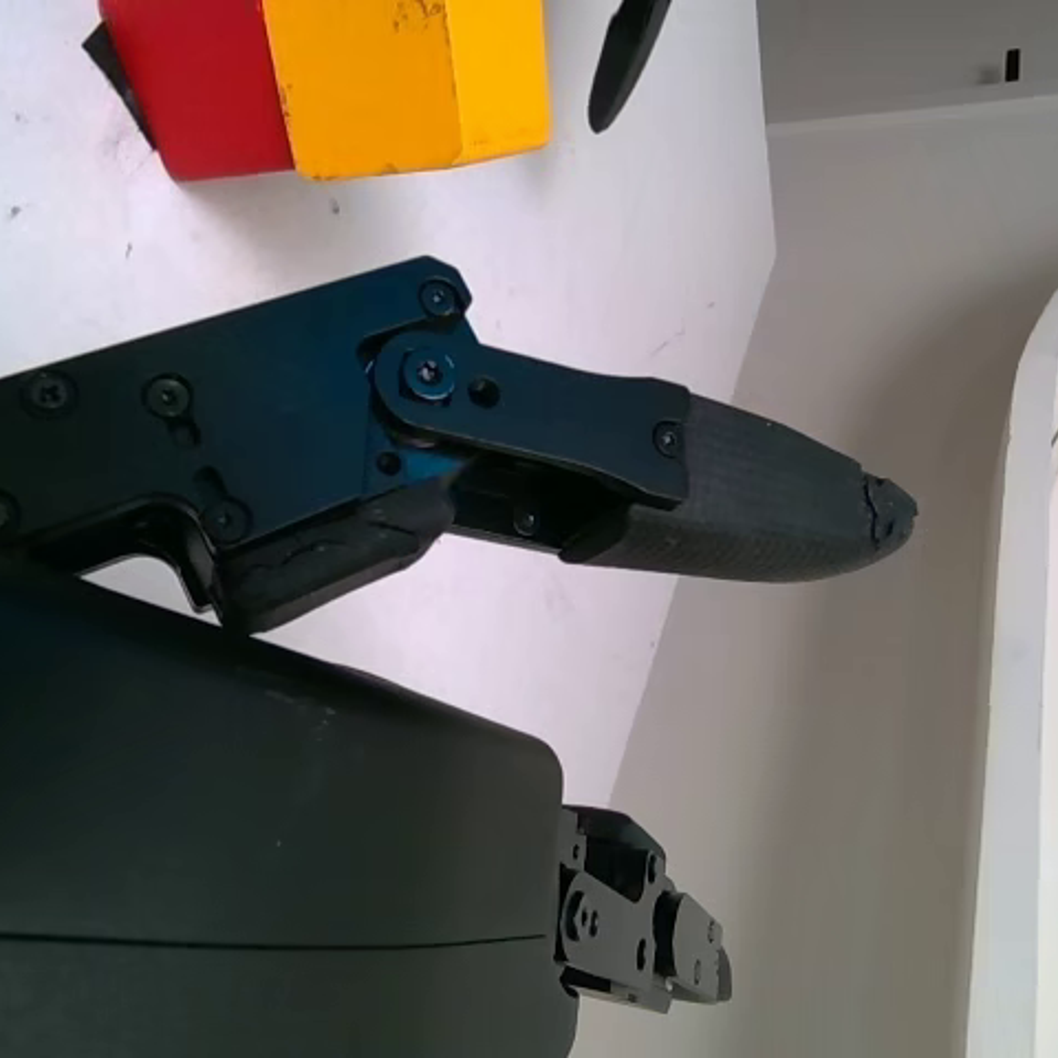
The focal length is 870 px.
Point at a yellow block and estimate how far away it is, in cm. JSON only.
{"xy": [393, 87], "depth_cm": 19.1}
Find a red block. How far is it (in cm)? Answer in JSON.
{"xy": [197, 65], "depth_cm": 21.4}
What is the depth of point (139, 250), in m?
0.239
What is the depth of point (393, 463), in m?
0.089
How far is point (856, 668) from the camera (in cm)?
104.9
